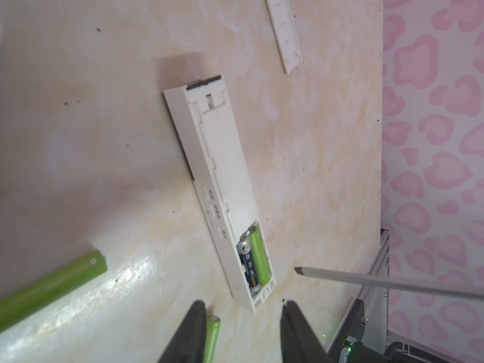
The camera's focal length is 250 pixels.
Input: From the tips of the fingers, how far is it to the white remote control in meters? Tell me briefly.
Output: About 0.069 m from the white remote control.
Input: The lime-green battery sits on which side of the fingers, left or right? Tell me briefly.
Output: Right, that's it.
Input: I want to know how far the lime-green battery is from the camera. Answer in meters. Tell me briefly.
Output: Maybe 0.175 m.
